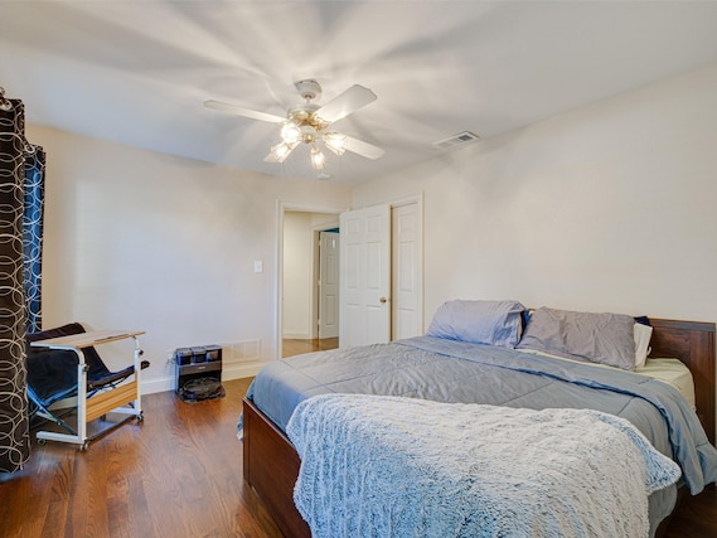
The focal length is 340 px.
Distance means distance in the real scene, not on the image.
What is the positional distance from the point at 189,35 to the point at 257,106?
2.36 feet

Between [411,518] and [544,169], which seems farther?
[544,169]

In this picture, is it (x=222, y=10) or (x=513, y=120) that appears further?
(x=513, y=120)

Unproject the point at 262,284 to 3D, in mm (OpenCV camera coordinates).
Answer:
(-1144, 179, 4030)

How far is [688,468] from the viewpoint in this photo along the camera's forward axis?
56.7 inches

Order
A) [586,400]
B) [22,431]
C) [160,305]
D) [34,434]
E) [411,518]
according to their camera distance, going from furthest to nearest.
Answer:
[160,305] → [34,434] → [22,431] → [586,400] → [411,518]

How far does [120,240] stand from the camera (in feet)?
10.4

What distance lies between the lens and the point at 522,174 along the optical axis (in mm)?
2904

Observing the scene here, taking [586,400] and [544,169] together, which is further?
[544,169]

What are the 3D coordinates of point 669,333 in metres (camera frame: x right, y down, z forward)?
(1.89, 0.39, 2.16)

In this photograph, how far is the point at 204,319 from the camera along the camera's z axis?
3643 mm

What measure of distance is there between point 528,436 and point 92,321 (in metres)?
3.52

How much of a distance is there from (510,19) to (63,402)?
402 centimetres

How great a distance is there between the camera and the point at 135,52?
1842 mm

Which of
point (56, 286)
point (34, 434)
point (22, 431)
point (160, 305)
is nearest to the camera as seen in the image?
point (22, 431)

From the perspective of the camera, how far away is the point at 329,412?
128 cm

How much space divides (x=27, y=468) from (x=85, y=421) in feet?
1.12

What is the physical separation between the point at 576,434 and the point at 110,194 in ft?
12.5

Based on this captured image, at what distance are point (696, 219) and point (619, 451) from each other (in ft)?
5.85

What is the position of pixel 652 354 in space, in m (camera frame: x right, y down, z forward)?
(1.83, 0.54, 2.22)

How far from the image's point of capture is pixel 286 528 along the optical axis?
59.1 inches

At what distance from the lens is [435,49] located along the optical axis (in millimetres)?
1876

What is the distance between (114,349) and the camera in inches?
123
